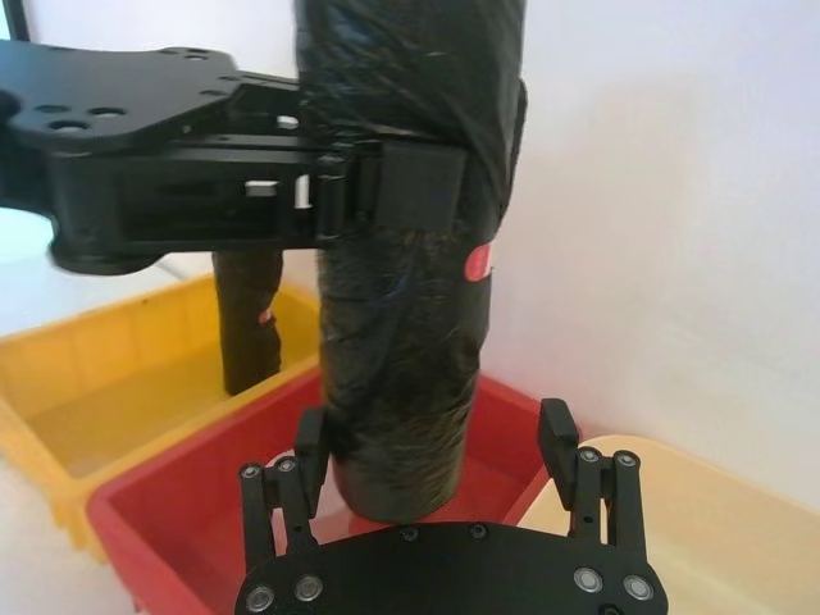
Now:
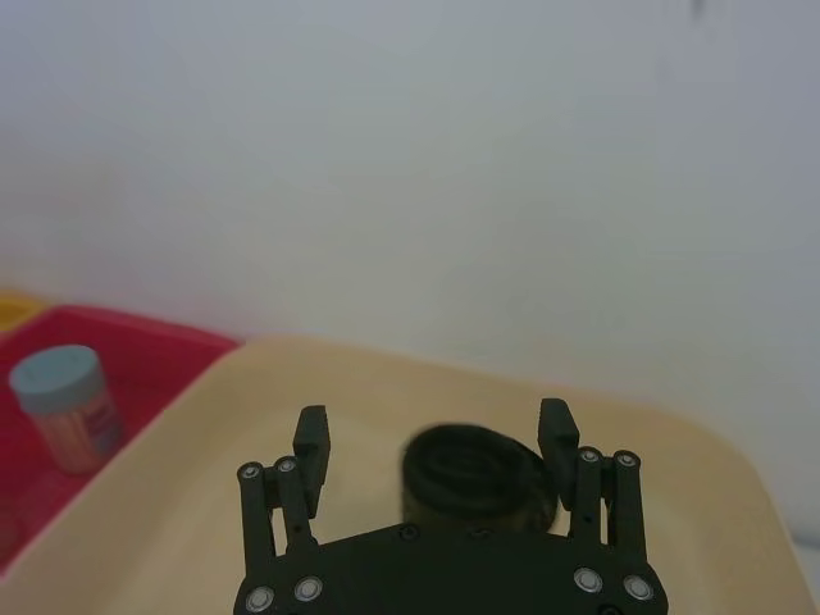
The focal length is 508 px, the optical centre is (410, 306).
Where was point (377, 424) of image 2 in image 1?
[729, 572]
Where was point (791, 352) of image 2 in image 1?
out of view
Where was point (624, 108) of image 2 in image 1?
out of view
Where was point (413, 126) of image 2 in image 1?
out of view
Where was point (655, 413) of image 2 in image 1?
out of view
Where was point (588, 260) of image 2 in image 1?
out of view
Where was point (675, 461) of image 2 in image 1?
out of view
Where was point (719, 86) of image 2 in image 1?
out of view
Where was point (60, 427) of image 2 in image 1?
hidden
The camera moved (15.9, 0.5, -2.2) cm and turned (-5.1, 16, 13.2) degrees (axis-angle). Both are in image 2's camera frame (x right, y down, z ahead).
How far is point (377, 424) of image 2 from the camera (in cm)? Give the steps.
Same point in image 1: (729, 572)
Lens distortion: small
With the camera's turn undone = (729, 572) rotated by (5.1, -16, -13.2) degrees = (588, 436)
Disparity in x = 588 - 377 = 211 px
Pixels from centre = 588 - 410 = 178 px
Depth = (focal length * move right - pixels from centre * move ahead) / disparity = (508 * 15.9 - 178 * (-2.2)) / 211 = (8077.2 - (-391.6)) / 211 = 8468.8 / 211 = 40.1 cm
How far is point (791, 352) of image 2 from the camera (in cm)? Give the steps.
Same point in image 1: out of view, so can't triangulate
Depth by eye: about 30.1 cm
